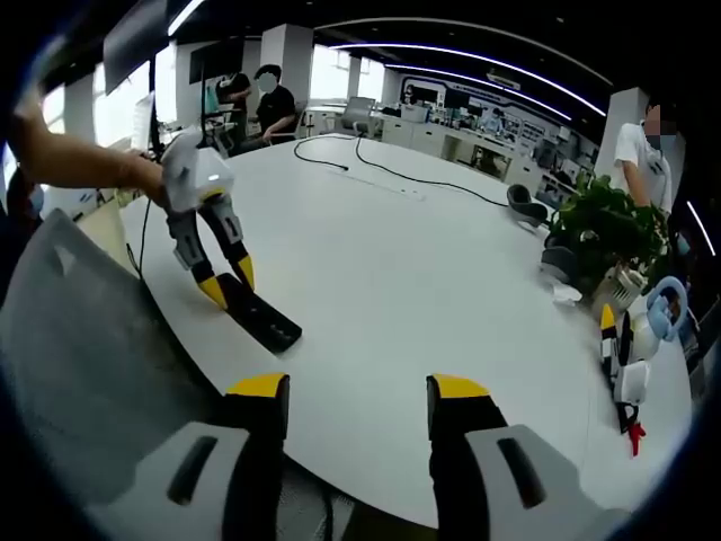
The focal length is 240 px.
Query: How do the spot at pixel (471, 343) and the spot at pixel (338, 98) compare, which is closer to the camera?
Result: The spot at pixel (471, 343).
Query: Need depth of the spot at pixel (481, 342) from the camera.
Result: Maybe 273mm.
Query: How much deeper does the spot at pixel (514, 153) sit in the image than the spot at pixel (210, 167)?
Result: It's 1822mm deeper.
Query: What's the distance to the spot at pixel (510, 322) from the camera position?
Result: The camera is 299mm from the spot at pixel (510, 322).
